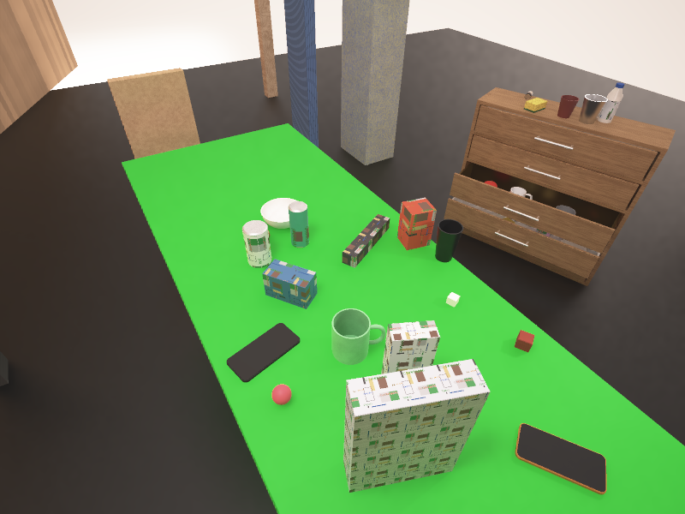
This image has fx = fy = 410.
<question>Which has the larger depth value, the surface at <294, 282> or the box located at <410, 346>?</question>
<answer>the surface at <294, 282></answer>
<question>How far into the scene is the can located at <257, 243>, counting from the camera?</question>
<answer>41.9 in</answer>
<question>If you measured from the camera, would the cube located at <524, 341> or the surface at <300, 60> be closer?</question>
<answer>the cube located at <524, 341></answer>
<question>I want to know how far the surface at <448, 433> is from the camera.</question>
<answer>24.5 in</answer>
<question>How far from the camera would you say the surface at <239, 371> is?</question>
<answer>34.4 in</answer>
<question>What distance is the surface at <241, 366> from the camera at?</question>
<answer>34.8 in</answer>
